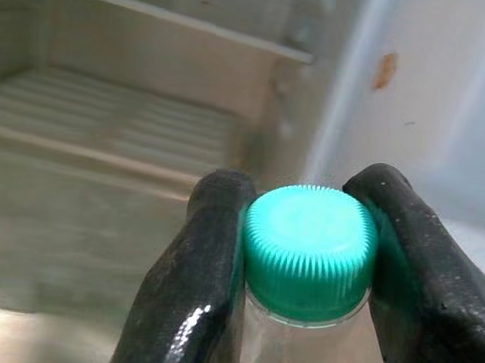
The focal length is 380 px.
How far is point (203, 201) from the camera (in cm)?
7.6
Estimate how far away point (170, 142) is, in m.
0.42
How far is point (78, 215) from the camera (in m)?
0.41
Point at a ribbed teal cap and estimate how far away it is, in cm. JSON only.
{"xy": [310, 234], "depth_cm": 7.6}
